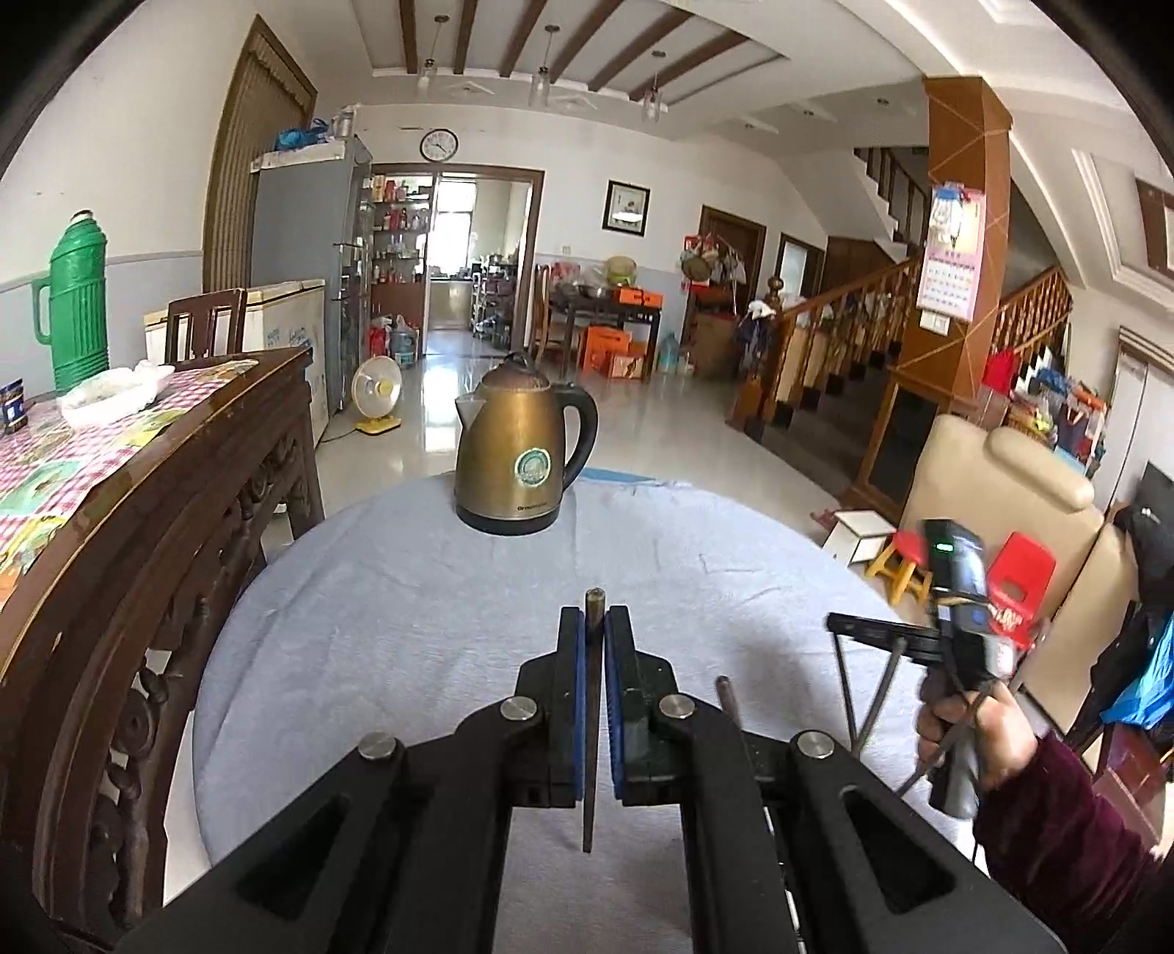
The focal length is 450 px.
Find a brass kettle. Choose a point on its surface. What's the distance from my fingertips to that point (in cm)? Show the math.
Where the fingertips would meet: pixel (584, 620), depth ≈ 13.1 cm
Brass kettle: pixel (511, 472), depth ≈ 57.1 cm
Ahead = object depth - fingertip depth = 57.1 - 13.1 = 44.0 cm
Right of the fingertips ≈ -9.4 cm
Down from the fingertips ≈ -7.5 cm
Straight-line distance = √(ahead² + right² + down²) = √(44.0² + (-9.4)² + (-7.5)²) = 45.6 cm
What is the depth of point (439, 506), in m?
0.65
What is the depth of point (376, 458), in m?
2.12
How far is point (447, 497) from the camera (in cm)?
67.5
